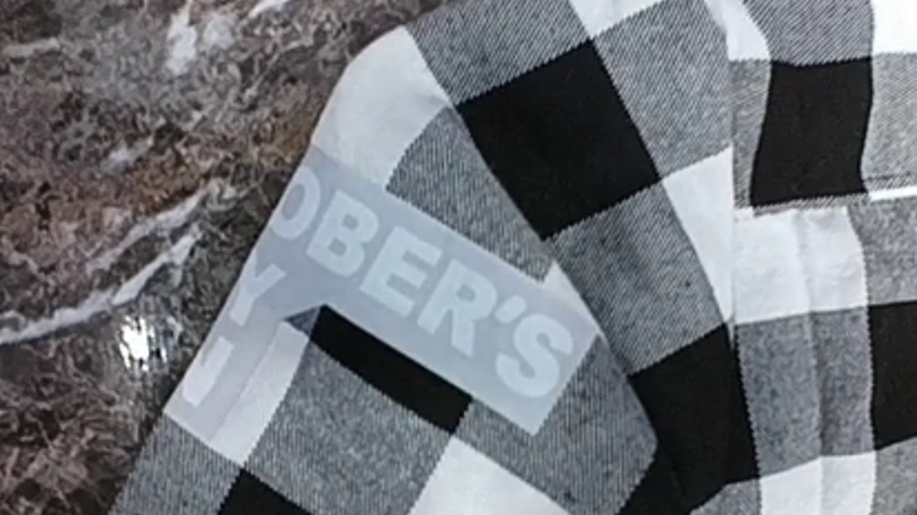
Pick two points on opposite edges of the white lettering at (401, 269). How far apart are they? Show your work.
True size ≈ 1.5 cm
Edge pixels: (383, 302), (419, 241)
Size in the image = √((419 − 383)² + (302 − 241)²) = 71 px
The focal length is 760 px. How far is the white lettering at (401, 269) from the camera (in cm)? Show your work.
Distance from the camera = focal length × true size / size in the image = 760 × 1.5 / 71 = 16.1 cm
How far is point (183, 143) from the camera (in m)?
0.161
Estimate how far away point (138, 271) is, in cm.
16.1
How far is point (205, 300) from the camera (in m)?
0.165
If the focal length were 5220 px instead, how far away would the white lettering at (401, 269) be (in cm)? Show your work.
Distance from the camera = focal length × true size / size in the image = 5220 × 1.5 / 71 = 110.3 cm
